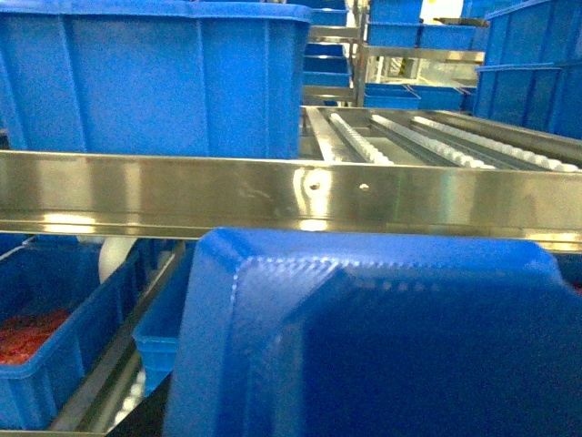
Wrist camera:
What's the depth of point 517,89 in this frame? Approx. 97.6 cm.
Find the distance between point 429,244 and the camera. Approx. 7.0 cm.
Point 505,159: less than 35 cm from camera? No.
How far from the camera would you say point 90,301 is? Approx. 79.4 cm.
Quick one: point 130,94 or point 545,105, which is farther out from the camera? Point 545,105.
